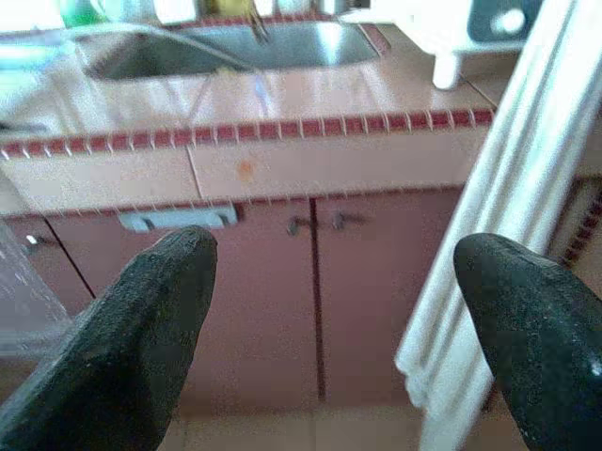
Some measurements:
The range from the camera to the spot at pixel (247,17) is 0.702 m.
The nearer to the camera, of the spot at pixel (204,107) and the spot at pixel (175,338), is the spot at pixel (175,338).
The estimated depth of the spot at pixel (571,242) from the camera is 0.505 m.
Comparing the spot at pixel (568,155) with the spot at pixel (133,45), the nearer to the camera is the spot at pixel (568,155).
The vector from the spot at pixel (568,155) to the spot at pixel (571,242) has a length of 0.267 m.
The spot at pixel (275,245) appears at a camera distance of 0.487 m.
